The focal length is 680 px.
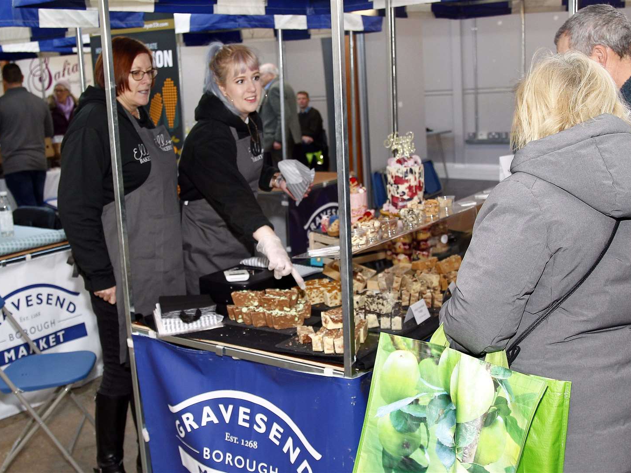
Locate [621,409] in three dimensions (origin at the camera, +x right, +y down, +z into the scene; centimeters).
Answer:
(71, 40, 158)

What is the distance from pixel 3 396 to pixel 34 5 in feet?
7.68

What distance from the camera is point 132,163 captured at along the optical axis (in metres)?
2.66

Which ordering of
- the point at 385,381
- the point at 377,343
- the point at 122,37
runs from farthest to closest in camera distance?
the point at 122,37 → the point at 377,343 → the point at 385,381

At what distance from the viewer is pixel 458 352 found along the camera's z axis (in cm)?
156

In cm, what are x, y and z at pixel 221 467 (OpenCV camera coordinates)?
(-33, 81, 237)

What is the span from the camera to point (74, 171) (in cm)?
256

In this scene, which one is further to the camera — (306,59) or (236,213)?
(306,59)

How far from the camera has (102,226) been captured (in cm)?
265

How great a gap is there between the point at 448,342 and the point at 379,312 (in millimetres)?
615

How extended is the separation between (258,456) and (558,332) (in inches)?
45.1

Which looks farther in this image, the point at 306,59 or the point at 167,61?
the point at 306,59

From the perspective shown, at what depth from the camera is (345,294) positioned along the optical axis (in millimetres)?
1975

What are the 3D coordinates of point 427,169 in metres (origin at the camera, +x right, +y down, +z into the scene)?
(1.07, -0.65, 6.50)

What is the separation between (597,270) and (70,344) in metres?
3.43

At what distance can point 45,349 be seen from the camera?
4025 millimetres

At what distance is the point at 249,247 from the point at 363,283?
0.79 meters

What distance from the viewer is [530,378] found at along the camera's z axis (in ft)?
4.81

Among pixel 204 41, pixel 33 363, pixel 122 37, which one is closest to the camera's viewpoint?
pixel 122 37

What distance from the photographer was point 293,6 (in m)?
3.47

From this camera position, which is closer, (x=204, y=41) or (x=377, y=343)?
(x=377, y=343)

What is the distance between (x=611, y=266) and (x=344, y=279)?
739 mm

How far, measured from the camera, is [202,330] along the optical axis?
2.41 m
